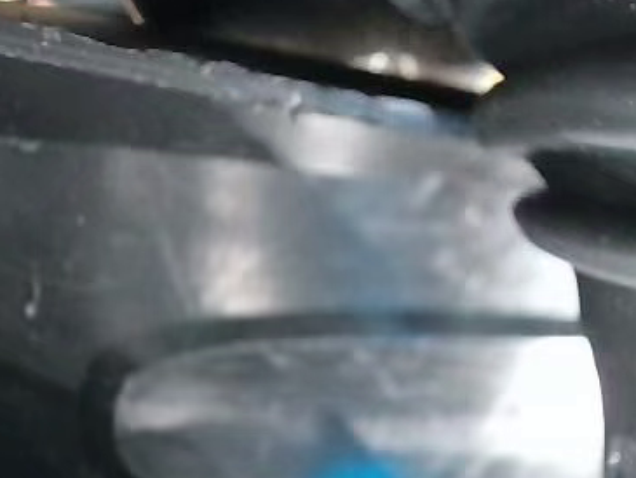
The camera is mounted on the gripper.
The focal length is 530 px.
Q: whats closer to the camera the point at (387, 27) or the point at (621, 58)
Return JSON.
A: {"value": "point at (621, 58)"}
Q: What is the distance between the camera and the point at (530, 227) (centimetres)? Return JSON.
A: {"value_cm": 7.9}
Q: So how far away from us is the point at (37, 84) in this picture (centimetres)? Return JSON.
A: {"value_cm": 13.1}
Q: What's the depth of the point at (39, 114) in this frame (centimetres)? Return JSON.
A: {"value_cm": 15.2}
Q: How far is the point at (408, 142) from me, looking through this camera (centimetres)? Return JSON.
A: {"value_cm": 12.0}
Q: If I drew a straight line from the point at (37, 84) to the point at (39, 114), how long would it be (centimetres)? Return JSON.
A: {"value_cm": 2.3}
